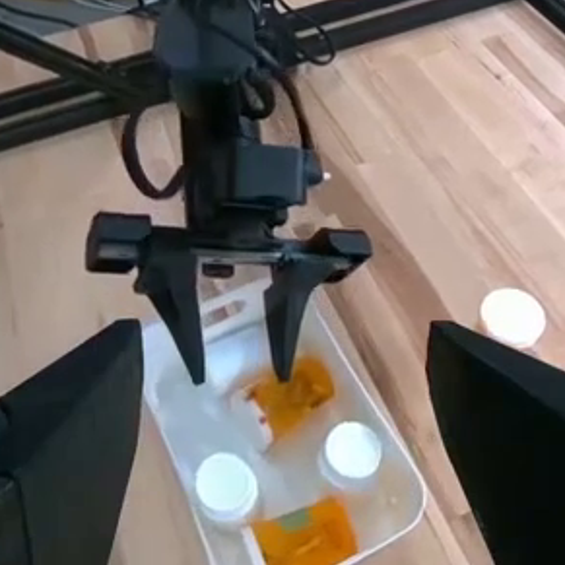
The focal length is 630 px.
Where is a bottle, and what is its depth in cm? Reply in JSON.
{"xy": [226, 480], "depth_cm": 40.0}
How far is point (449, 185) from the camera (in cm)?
62.2
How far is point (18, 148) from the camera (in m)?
0.703
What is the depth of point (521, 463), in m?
0.077
